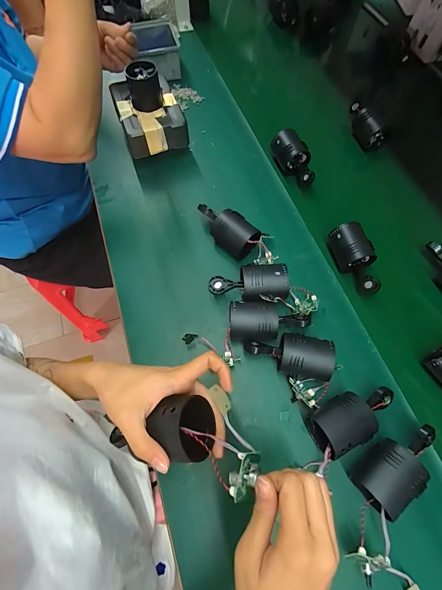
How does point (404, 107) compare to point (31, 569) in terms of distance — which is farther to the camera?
point (404, 107)

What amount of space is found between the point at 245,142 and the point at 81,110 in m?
0.326

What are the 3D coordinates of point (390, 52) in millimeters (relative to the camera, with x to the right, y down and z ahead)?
(480, -683, 789)

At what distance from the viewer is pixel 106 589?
0.206 meters

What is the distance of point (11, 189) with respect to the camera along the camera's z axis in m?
0.545

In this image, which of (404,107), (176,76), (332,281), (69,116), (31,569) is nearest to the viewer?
(31,569)

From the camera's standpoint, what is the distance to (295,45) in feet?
2.742

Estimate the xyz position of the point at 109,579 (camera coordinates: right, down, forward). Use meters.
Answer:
(-0.085, 0.216, 0.212)

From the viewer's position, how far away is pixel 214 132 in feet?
1.969

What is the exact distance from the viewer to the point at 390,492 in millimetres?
305

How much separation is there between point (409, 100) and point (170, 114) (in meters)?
0.740

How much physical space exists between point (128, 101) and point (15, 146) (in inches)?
9.35

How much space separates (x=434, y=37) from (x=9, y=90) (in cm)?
95.6

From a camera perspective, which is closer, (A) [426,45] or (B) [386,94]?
(A) [426,45]

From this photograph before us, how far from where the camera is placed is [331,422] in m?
0.332

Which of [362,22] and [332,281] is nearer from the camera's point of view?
[332,281]

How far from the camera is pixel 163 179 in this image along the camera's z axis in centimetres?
54.7

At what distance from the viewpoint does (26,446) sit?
0.729 feet

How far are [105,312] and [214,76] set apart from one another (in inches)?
39.90

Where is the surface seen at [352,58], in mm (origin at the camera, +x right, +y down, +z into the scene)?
(465, -838, 990)

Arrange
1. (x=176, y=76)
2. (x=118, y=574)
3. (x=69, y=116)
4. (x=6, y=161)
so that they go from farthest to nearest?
(x=176, y=76), (x=6, y=161), (x=69, y=116), (x=118, y=574)

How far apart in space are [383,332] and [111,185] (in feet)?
1.857

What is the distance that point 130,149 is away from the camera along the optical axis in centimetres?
51.2
